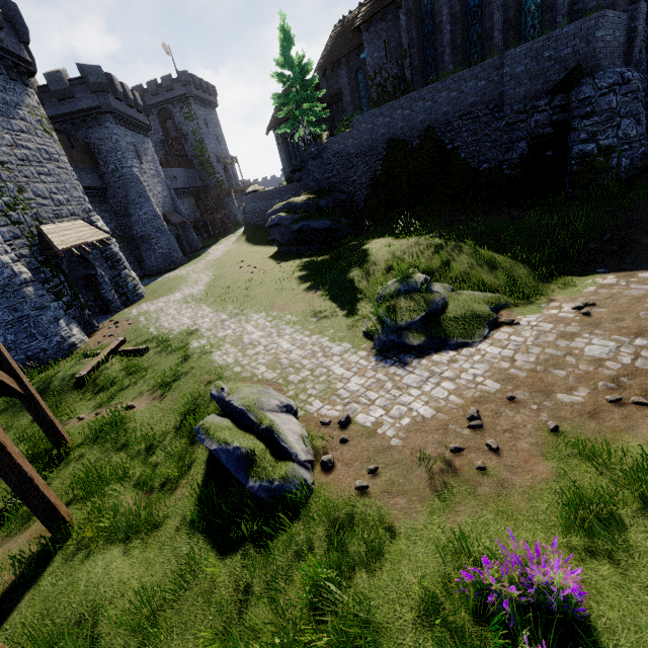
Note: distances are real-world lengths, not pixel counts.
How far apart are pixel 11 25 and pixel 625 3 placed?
102ft

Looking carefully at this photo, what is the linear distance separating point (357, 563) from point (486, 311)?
7.35 metres

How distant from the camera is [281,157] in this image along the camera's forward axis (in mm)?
37031

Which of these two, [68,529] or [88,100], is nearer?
[68,529]

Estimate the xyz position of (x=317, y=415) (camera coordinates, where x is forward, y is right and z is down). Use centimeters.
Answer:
(737, -15, 208)

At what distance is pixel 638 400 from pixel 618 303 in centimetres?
357

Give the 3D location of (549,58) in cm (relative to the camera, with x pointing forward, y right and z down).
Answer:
(1341, 933, -1100)

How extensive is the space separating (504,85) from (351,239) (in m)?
11.0

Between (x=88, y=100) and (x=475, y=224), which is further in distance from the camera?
(x=88, y=100)

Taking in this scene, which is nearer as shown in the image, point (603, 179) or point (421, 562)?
point (421, 562)

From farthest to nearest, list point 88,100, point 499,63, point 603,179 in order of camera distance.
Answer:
1. point 88,100
2. point 499,63
3. point 603,179

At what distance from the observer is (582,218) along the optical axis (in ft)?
39.1

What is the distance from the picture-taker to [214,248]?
38.3 metres

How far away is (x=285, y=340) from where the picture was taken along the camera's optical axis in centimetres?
1138

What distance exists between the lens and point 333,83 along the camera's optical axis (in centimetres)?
3128

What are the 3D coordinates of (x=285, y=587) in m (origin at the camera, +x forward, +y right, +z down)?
(4.31, -0.52, 3.51)

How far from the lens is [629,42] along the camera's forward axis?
45.2 feet

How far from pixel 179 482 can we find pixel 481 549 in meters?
5.45

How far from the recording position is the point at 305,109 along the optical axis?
2720 centimetres

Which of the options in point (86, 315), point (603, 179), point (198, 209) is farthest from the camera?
point (198, 209)

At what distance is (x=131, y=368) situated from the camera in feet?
39.0

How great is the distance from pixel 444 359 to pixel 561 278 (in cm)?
516

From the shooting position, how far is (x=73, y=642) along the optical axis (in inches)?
154
